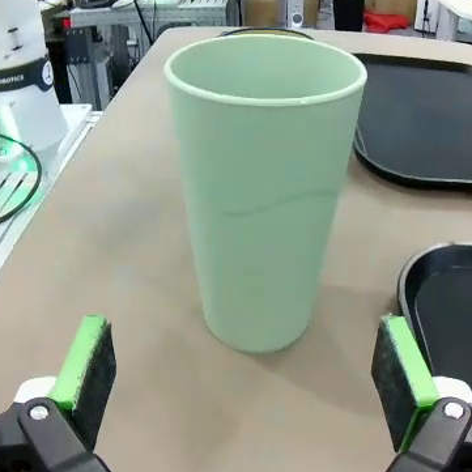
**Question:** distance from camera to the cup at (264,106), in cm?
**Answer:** 16.5 cm or so.

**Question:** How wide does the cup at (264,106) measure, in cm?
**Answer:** Around 7.3 cm across.

